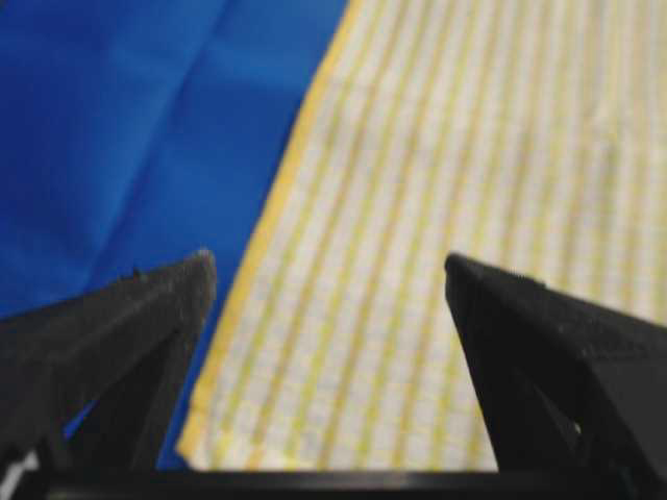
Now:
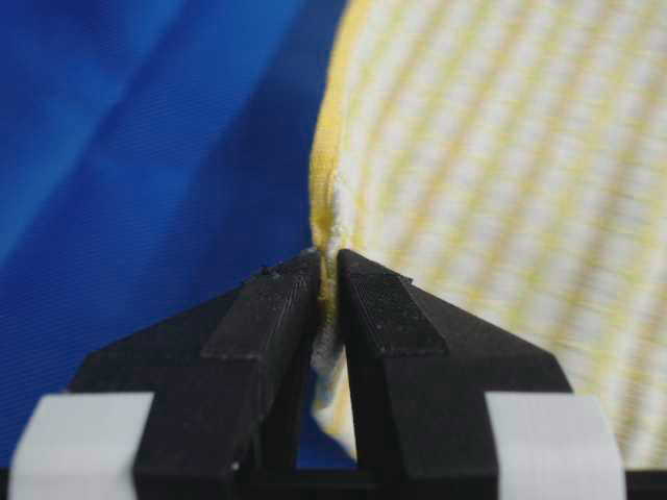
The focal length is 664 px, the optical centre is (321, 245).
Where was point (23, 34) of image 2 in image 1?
[17, 253]
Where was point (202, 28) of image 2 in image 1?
[146, 226]
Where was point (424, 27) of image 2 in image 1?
[305, 198]
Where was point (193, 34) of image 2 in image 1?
[140, 232]
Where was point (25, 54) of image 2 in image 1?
[20, 267]
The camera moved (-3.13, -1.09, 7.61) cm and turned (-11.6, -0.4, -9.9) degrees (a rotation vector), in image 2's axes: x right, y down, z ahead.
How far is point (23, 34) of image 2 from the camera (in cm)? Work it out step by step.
Same point in image 1: (17, 253)
Lens distortion: small
Without the rotation = (17, 253) rotated by (11.6, 0.4, 9.9) degrees = (30, 64)
Disparity in y = 64 − 34 = 30 px
Pixels from centre = 64 − 245 = -181 px
Depth = (focal length × move down − pixels from centre × move ahead) / disparity = (664 × (-1.09) − (-181) × 7.61) / 30 = (-723.76 − (-1377.41)) / 30 = 653.65 / 30 = 21.8 cm
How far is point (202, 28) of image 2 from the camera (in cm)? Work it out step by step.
Same point in image 1: (146, 226)
Lens distortion: small
Without the rotation = (146, 226) rotated by (11.6, 0.4, 9.9) degrees = (163, 59)
Disparity in x = 163 − 202 = -39 px
Pixels from centre = 163 − 321 = -158 px
Depth = (focal length × move right − pixels from centre × move ahead) / disparity = (664 × (-3.13) − (-158) × 7.61) / (-39) = (-2078.32 − (-1202.38)) / (-39) = -875.94 / (-39) = 22.5 cm
